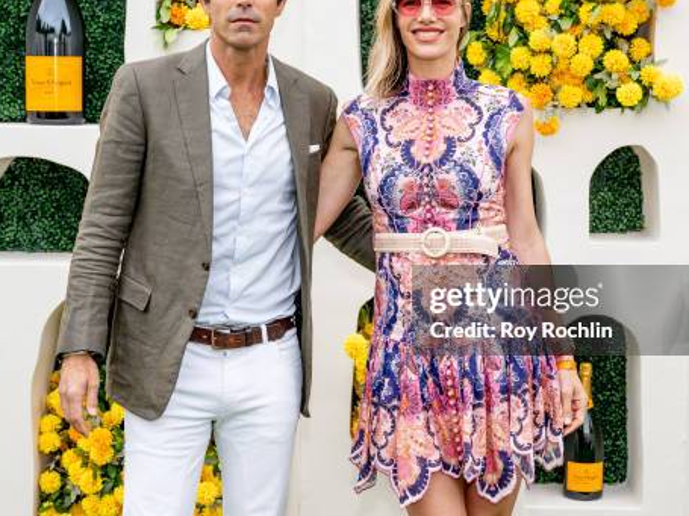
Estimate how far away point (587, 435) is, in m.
2.432
